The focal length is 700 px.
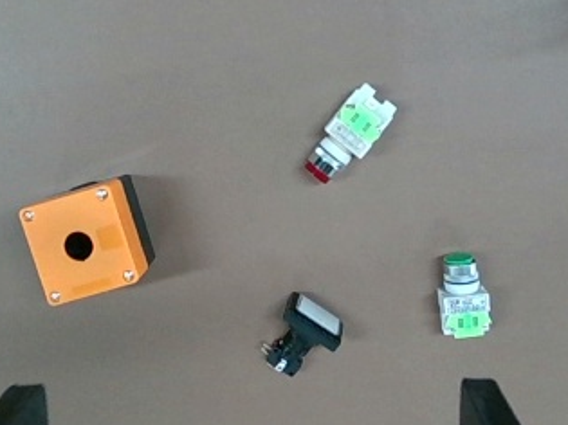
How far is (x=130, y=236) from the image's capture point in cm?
53.4

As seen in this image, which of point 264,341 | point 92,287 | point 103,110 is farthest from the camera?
point 264,341

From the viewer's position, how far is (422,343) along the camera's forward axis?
600mm

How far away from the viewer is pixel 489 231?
0.579 meters

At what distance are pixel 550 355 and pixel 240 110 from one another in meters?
0.333

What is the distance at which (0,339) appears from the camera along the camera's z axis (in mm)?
609

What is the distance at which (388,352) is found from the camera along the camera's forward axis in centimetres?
60.3

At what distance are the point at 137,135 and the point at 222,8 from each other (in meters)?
0.125

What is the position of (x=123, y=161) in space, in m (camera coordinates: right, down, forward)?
(-0.131, -0.043, 0.575)

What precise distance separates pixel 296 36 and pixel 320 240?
16.8 cm

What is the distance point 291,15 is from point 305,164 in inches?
4.75

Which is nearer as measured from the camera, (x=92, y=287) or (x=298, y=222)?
(x=92, y=287)

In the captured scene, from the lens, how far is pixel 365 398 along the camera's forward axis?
611mm

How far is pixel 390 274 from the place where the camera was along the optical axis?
589 millimetres

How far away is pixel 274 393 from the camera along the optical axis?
0.613m

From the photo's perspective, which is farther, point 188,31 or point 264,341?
point 264,341

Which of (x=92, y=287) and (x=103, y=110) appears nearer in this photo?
(x=92, y=287)

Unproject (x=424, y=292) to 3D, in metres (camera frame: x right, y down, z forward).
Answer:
(0.118, 0.066, 0.591)

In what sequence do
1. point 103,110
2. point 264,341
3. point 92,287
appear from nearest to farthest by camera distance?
point 92,287 < point 103,110 < point 264,341

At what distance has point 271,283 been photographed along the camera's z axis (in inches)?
23.35

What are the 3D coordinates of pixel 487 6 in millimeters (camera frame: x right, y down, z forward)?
(164, -166, 542)

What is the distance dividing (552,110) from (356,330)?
0.800 feet

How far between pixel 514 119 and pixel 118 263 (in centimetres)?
33.2
